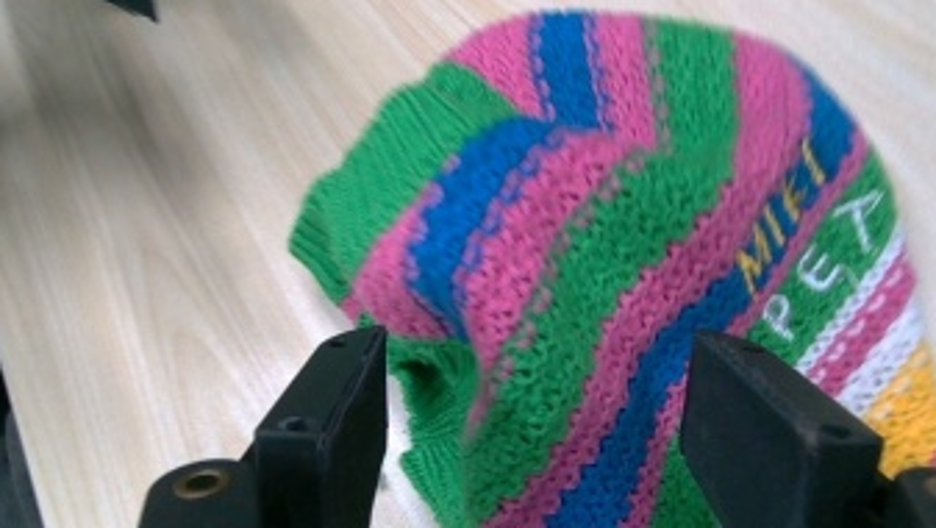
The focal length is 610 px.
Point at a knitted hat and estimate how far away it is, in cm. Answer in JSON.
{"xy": [609, 193], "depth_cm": 12.8}
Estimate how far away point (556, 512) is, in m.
0.11
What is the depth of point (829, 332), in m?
0.13
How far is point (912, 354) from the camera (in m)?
0.13
